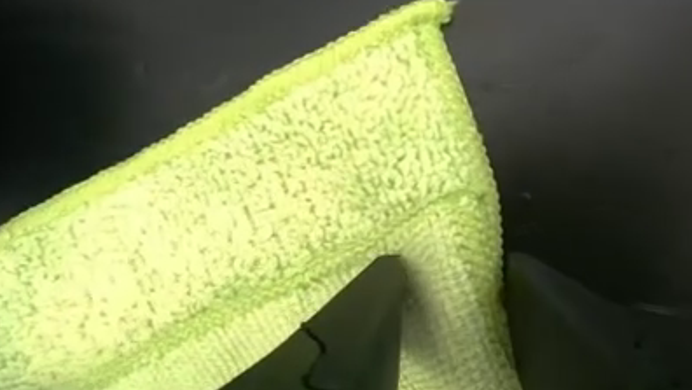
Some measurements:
- You're looking through the wrist camera. How would you move to aim straight at the lime green towel seen at <444, 242>?
- left by 0.3 centimetres, up by 0.9 centimetres
- i need the depth for the lime green towel seen at <444, 242>
A: 6.9 centimetres B: 4.4 centimetres C: 10.7 centimetres D: 16.6 centimetres
- C
